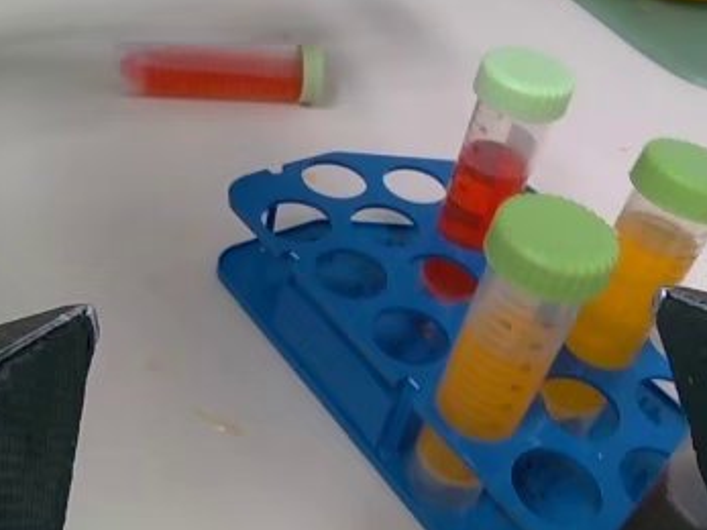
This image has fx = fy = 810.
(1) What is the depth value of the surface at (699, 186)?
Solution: 10.1 inches
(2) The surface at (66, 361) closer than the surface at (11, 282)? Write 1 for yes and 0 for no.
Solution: 1
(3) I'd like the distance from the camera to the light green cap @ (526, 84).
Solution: 11.3 inches
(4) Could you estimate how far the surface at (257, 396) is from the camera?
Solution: 11.8 inches
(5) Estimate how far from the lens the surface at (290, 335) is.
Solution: 12.2 inches
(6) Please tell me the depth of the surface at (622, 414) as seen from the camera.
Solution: 10.8 inches
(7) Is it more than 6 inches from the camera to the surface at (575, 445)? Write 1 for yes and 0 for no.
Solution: 1
